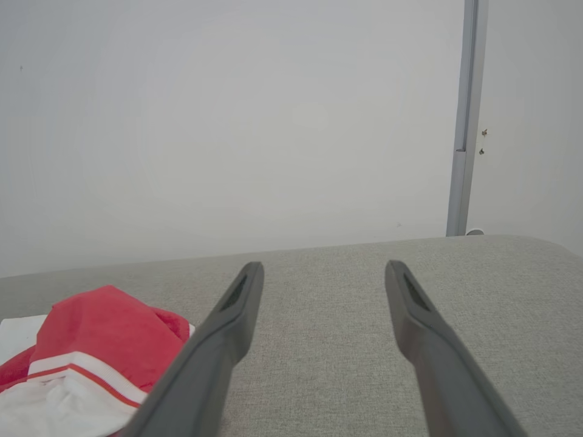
[request] Distance from the spot at 362,122 to the spot at 57,56 in millimetres? Reply in plain English.
[reply] Close to 552 mm.
[request] So how far away from us is the spot at 379,101 in this picture in millimetres? Reply in plain English.
[reply] It's about 539 mm away.
[request] the depth at the spot at 262,77 in millimetres? Reply in plain English.
[reply] 537 mm from the camera.
[request] Of the two, the spot at 106,247 and the spot at 362,122, which is closest to the camera? Reply in plain English.
[reply] I'd say the spot at 362,122.
